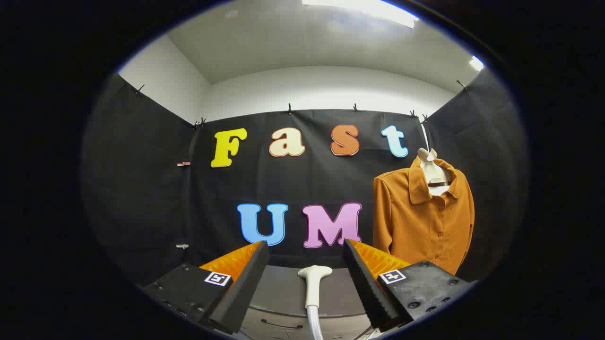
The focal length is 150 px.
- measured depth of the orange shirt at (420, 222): 34 cm
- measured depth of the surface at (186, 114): 114 cm
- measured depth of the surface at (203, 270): 6 cm
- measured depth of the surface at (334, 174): 96 cm
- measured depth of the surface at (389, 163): 96 cm
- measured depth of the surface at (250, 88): 126 cm
